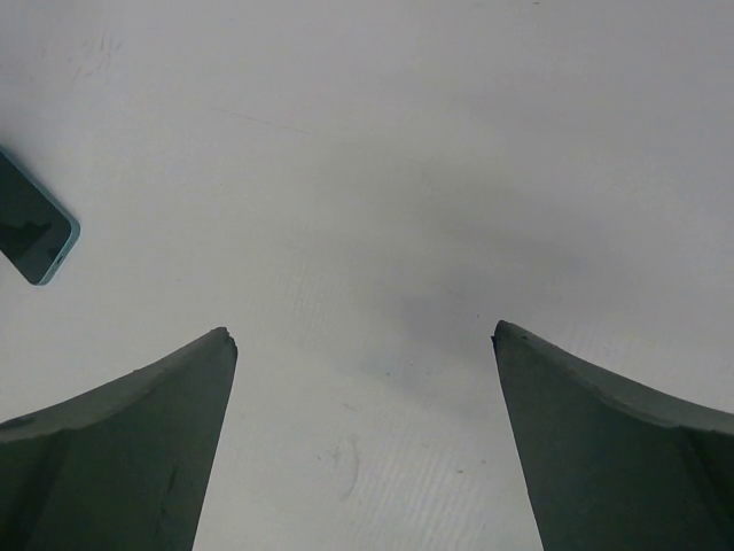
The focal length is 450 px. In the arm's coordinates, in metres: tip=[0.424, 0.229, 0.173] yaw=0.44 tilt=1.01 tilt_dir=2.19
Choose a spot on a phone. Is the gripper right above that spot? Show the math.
Phone: pixel (39, 232)
Going straight down, the gripper lands at: (433, 331)
Gap right in the image ≈ -0.347 m
Gap up in the image ≈ 0.087 m
Image right, in the arm's axes = (cos(yaw), sin(yaw)) = (cos(0.44), sin(0.44)) = (0.905, 0.426)
Image up, in the arm's axes = (-sin(yaw), cos(yaw)) = (-0.426, 0.905)
Move = gap right × image right + gap up × image up = -0.347 × (0.905, 0.426) + 0.087 × (-0.426, 0.905) = (-0.351, -0.069) m
Goal = tip + move = (0.424, 0.229) + (-0.351, -0.069) = (0.073, 0.160) m
Distance to move = √((-0.351)² + (-0.069)²) = 0.358 m
Lined up (within 0.02 m)? 0.358 ≥ 0.02, so no
